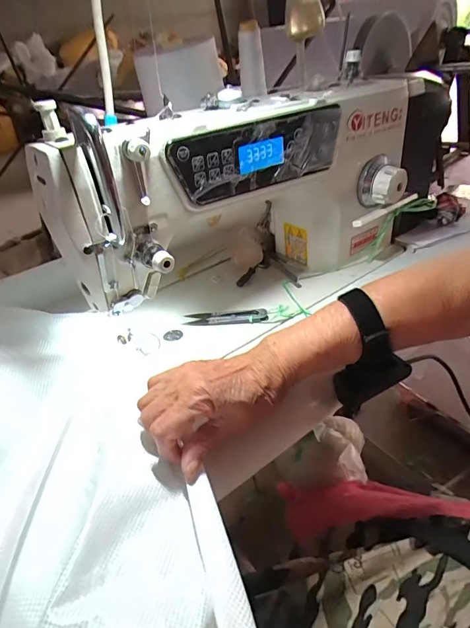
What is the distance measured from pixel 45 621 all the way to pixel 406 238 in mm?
553

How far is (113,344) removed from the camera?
0.438 meters

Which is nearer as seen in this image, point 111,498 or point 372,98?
point 111,498

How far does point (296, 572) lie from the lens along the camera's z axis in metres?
0.414

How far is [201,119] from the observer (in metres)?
0.384

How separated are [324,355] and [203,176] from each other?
7.42 inches

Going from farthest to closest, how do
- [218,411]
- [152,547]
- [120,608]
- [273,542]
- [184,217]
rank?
1. [273,542]
2. [184,217]
3. [218,411]
4. [152,547]
5. [120,608]

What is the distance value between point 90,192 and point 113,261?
0.209 feet

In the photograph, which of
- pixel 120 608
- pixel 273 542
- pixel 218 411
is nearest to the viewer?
pixel 120 608

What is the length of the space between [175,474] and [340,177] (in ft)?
1.135

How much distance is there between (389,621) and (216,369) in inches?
10.06

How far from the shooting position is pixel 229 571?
0.256 m

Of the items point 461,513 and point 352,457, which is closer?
point 461,513

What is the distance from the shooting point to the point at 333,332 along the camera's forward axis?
13.30 inches

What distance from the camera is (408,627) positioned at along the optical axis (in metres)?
0.334

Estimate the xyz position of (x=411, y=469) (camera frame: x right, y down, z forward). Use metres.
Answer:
(0.417, 0.366, 0.959)

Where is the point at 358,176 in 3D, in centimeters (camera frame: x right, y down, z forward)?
(14.3, -15.9, 46.8)

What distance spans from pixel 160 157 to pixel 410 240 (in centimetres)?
37.5

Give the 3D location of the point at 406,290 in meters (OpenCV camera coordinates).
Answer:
(0.142, -0.019, 0.336)

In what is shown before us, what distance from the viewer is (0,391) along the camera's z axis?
1.097ft

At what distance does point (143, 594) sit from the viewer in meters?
0.233

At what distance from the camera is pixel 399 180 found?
1.523 feet

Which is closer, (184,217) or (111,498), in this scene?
(111,498)
